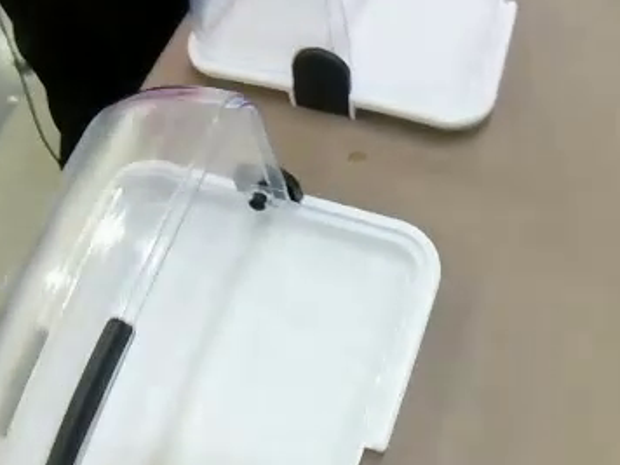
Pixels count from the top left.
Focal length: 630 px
Query: Okay, the spot at pixel column 227, row 61 versus the spot at pixel column 49, row 283: which one's closer to the camera?
Result: The spot at pixel column 49, row 283
Query: What's the length of the vector from the spot at pixel column 141, row 112 to the spot at pixel column 49, row 283? Roughly is fine.
Result: 12cm
Query: For this image, determine the depth of the spot at pixel column 310, row 458. Roughly is fine.
Result: 44cm
Query: What distance separates the spot at pixel column 2, row 441 from the camera? Roughly is fine.
Result: 29cm
